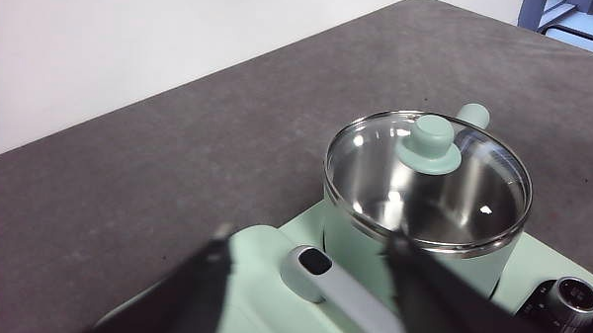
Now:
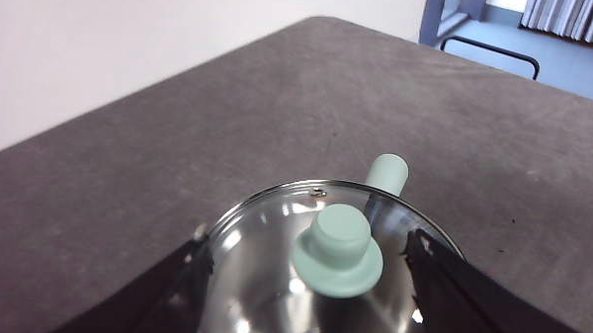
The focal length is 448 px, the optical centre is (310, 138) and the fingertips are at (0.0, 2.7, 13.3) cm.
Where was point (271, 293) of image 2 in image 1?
[376, 196]
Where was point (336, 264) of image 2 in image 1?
[427, 153]
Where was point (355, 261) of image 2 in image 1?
[441, 153]
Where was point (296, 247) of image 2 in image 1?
[400, 146]
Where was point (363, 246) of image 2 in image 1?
[448, 142]
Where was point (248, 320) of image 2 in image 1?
[361, 207]
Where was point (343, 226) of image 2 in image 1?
[435, 127]
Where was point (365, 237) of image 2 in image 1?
[450, 137]
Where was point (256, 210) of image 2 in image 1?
[373, 126]
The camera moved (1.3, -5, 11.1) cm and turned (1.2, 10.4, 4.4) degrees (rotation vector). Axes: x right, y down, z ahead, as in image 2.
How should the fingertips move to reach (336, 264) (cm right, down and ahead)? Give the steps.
Match in image 1: (427, 153)
Lens distortion: small
Corrected for the turn = (427, 153) rotated by (-1.2, -10.4, -4.4) degrees = (344, 156)
Shift in y = 156 − 264 = -108 px
Pixels from centre = 156 − 138 = 18 px
Depth = (focal length × move down − pixels from centre × move ahead) / shift = (448 × (-5) − 18 × 11.1) / (-108) = (-2240 − 199.8) / (-108) = -2439.8 / (-108) = 22.6 cm
Right of the camera = (x − centre x) × depth / focal length = (336 − 310) × 22.6 / 448 = 1.3 cm
Down from the camera = (y − centre y) × depth / focal length = (264 − 138) × 22.6 / 448 = 6.4 cm
From the fingertips = (right, down, depth) − fingertips = (1.3, 6.4, 22.6) − (0.0, 2.7, 13.3) = (1.3, 3.7, 9.3) cm
Is that point where the fingertips would close? no
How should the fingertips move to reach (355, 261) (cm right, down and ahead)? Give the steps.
Match in image 1: (441, 153)
Lens distortion: small
Corrected for the turn = (441, 153) rotated by (-1.2, -10.4, -4.4) degrees = (358, 155)
Shift in y = 155 − 261 = -106 px
Pixels from centre = 155 − 138 = 17 px
Depth = (focal length × move down − pixels from centre × move ahead) / shift = (448 × (-5) − 17 × 11.1) / (-106) = (-2240 − 188.7) / (-106) = -2428.7 / (-106) = 22.9 cm
Right of the camera = (x − centre x) × depth / focal length = (355 − 310) × 22.9 / 448 = 2.3 cm
Down from the camera = (y − centre y) × depth / focal length = (261 − 138) × 22.9 / 448 = 6.3 cm
From the fingertips = (right, down, depth) − fingertips = (2.3, 6.3, 22.9) − (0.0, 2.7, 13.3) = (2.3, 3.6, 9.6) cm
Is that point where the fingertips would close? no
